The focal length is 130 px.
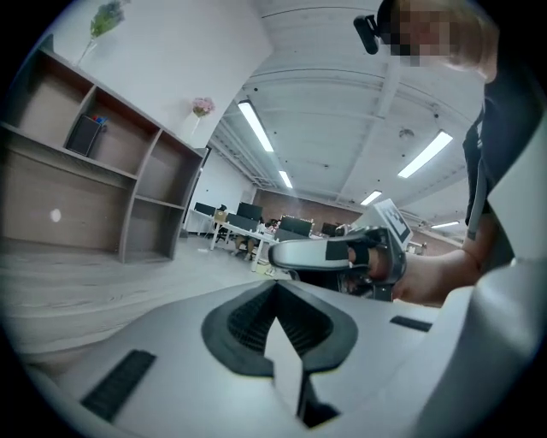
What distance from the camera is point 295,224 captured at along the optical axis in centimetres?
246.3

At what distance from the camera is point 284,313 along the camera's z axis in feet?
0.30

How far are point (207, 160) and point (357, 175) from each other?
407.8cm

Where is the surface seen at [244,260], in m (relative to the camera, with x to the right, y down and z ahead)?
(-0.694, 0.966, 2.901)

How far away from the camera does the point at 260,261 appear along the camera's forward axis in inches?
102.08

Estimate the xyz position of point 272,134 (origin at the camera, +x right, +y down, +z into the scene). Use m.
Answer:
(-0.033, -1.808, 2.481)

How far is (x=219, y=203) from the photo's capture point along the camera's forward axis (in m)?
4.01

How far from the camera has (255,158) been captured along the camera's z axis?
142.96 inches

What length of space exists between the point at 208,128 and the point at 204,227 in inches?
142.58

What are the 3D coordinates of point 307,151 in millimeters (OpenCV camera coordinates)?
(764, -1539, 2711)

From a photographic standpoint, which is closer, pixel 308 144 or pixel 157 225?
pixel 157 225

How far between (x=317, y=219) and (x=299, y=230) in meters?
2.44

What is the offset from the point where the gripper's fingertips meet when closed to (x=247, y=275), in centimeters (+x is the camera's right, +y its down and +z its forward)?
(-48.4, 97.4, 209.6)

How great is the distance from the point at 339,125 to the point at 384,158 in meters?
1.16

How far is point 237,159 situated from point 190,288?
4168mm

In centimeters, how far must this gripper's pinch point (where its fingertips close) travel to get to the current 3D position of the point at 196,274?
58.3

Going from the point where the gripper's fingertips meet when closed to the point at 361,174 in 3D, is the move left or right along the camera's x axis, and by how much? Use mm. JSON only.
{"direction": "right", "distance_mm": 2128}

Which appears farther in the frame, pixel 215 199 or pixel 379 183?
pixel 215 199

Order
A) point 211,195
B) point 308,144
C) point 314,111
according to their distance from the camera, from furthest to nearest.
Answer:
point 211,195 > point 308,144 > point 314,111

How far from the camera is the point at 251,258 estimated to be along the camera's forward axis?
3.12m

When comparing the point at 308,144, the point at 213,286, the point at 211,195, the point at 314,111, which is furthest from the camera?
the point at 211,195

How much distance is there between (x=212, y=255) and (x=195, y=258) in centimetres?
47.1

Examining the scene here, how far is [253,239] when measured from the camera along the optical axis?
308.1 cm

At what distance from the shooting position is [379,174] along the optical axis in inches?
95.43

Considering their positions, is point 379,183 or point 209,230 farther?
point 209,230

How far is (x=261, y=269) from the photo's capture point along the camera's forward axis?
99.66 inches

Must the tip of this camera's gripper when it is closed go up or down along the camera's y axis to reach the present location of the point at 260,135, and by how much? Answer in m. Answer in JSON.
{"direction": "up", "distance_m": 1.478}
